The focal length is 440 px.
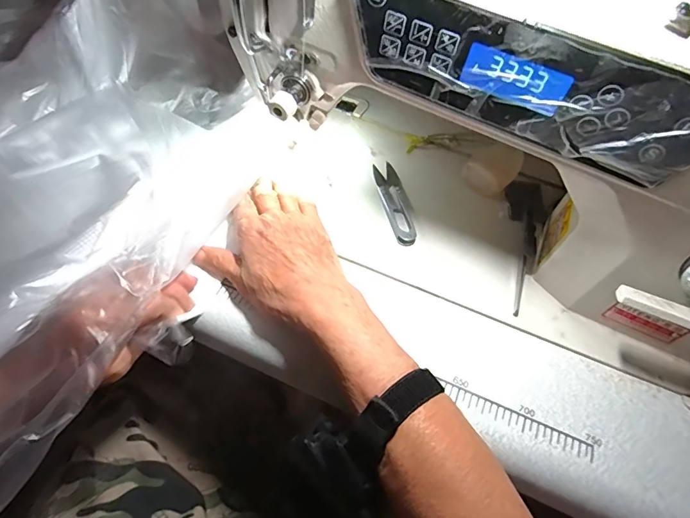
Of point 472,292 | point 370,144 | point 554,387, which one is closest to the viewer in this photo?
point 554,387

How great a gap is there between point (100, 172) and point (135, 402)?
11.34 inches

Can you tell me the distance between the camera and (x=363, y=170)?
0.428m

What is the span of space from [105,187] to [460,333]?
0.939 feet

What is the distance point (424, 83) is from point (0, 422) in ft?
1.032

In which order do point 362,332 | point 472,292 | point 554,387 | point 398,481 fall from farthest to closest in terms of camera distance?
point 472,292 > point 554,387 > point 362,332 > point 398,481

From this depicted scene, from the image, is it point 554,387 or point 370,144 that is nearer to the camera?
point 554,387

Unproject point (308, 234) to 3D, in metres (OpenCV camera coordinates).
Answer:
(-0.029, -0.020, 0.347)

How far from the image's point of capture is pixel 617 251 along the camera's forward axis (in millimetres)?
303

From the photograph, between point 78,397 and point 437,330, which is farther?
point 437,330

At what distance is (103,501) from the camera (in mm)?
427

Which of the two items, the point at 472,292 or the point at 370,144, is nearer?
the point at 472,292

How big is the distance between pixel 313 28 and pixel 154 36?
221 mm

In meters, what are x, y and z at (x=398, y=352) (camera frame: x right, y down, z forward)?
(0.035, 0.062, 0.288)

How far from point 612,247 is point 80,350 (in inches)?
13.82

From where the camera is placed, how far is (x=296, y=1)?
10.49 inches

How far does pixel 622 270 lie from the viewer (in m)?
0.312

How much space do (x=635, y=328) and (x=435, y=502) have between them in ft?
0.737

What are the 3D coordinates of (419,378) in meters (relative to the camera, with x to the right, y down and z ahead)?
(0.048, 0.076, 0.279)

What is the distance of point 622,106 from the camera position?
226 millimetres

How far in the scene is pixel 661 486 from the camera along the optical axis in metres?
0.298

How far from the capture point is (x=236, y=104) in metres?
0.416

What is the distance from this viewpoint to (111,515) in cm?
41.6
